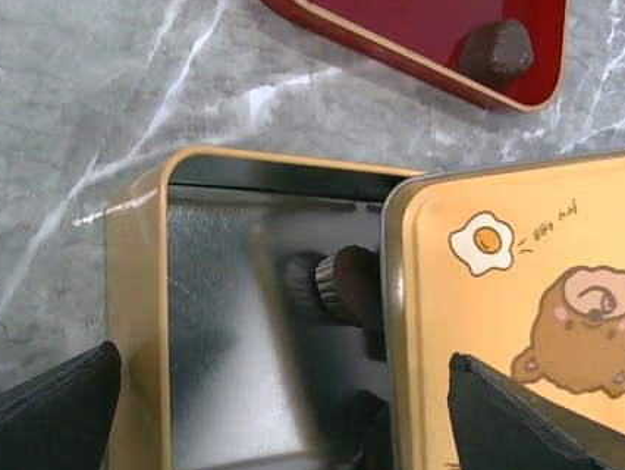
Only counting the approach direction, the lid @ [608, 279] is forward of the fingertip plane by 45 mm.
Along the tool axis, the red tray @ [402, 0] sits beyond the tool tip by 163 mm.
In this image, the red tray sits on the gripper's right.
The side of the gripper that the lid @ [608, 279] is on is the right.
